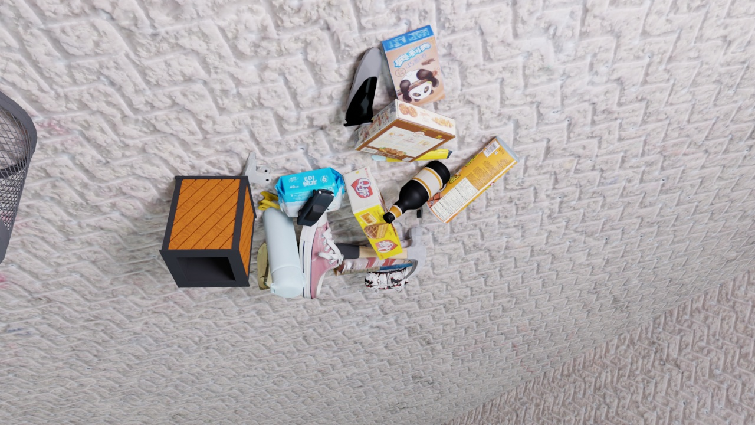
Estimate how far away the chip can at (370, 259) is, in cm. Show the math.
Opposite edges: (337, 266), (412, 265)
Actual span across the line of sight ~ 19.8 cm
Span in pixels = sqrt((412 - 337)**2 + (266 - 265)**2) = 75 px
Focal length ~ 540 px
Distance from the camera = focal length * actual span / span in pixels = 540 * 19.8 / 75 = 142.6 cm
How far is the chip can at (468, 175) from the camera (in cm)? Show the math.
Opposite edges: (434, 215), (508, 146)
Actual span across the line of sight ~ 22.5 cm
Span in pixels = sqrt((508 - 434)**2 + (215 - 146)**2) = 101 px
Distance from the camera = focal length * actual span / span in pixels = 540 * 22.5 / 101 = 120.3 cm
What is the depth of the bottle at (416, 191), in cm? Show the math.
Opposite edges: (385, 221), (446, 166)
Actual span across the line of sight ~ 17.6 cm
Span in pixels = sqrt((446 - 385)**2 + (221 - 166)**2) = 82 px
Distance from the camera = focal length * actual span / span in pixels = 540 * 17.6 / 82 = 115.9 cm
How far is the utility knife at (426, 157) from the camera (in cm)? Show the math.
Opposite edges: (371, 158), (451, 153)
Actual span across the line of sight ~ 17.2 cm
Span in pixels = sqrt((451 - 371)**2 + (158 - 153)**2) = 80 px
Distance from the camera = focal length * actual span / span in pixels = 540 * 17.2 / 80 = 116.1 cm
